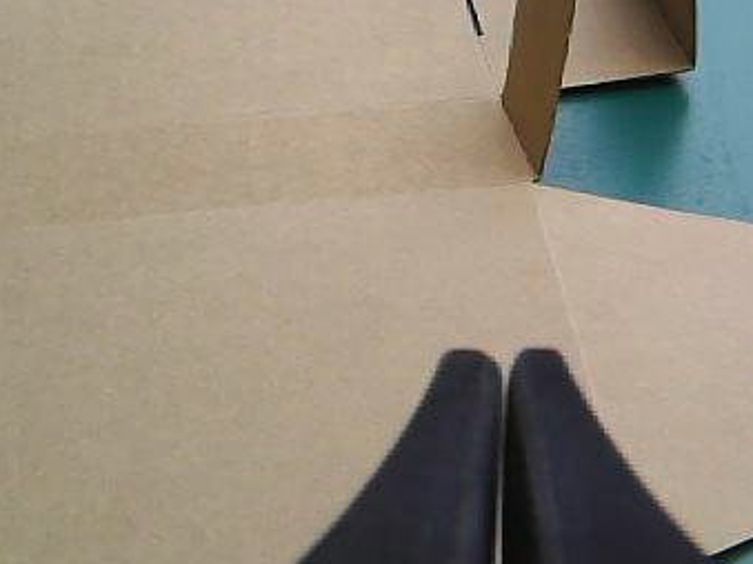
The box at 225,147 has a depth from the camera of 51 cm.
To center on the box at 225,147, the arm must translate left.
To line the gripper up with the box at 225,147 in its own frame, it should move 13 cm left and 11 cm down.
